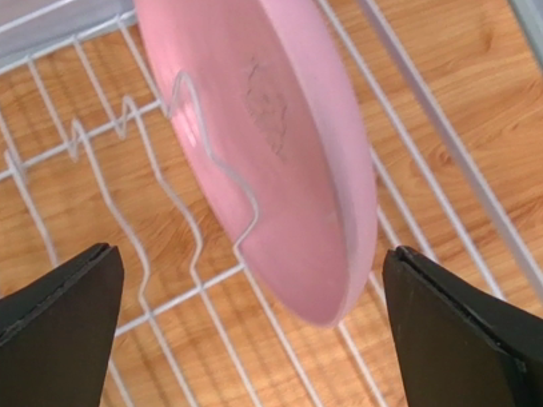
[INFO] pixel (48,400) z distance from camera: 0.10 meters
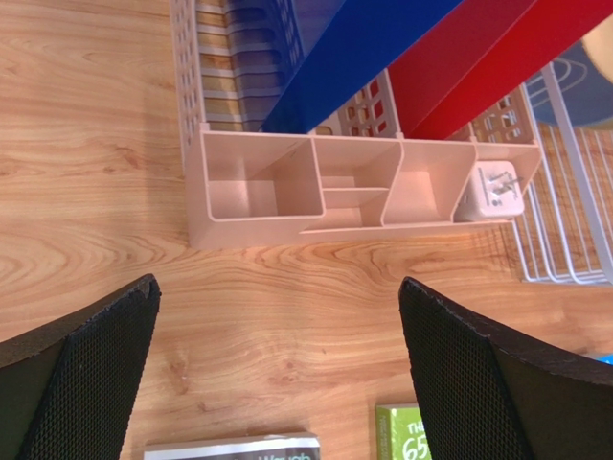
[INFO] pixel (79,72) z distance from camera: 0.34 meters
